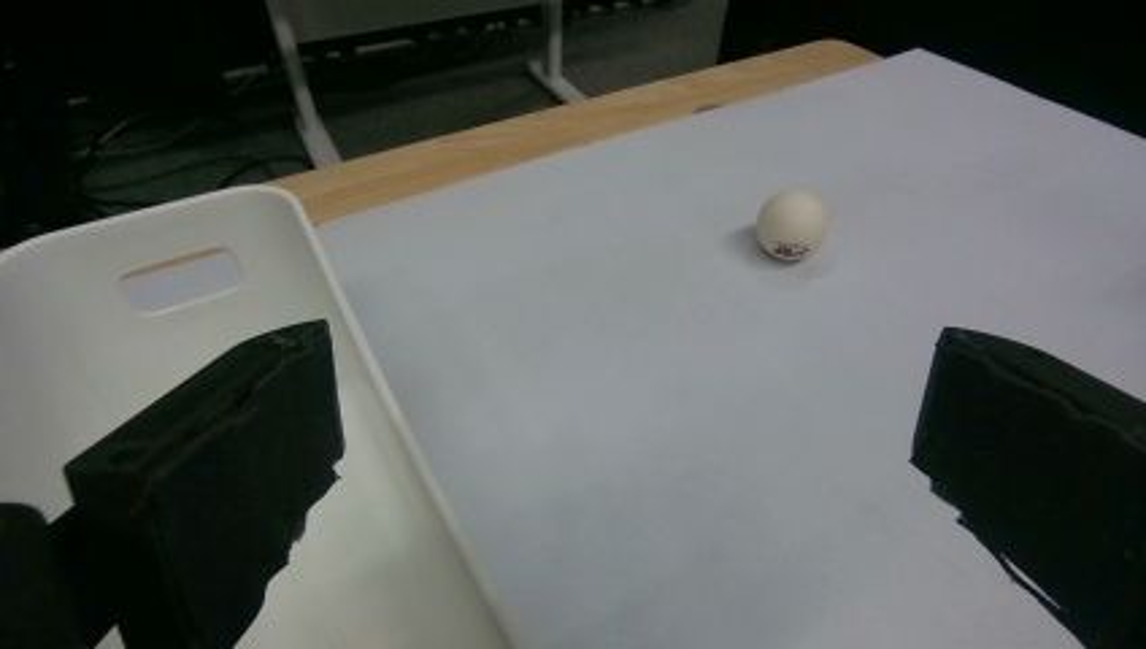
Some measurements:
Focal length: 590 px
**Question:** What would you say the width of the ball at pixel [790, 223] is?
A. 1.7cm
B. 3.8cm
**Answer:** B

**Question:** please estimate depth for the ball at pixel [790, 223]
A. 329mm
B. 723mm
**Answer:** A

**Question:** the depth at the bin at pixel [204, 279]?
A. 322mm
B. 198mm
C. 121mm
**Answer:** A

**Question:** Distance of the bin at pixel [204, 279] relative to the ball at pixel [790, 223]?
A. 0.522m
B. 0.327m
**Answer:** B

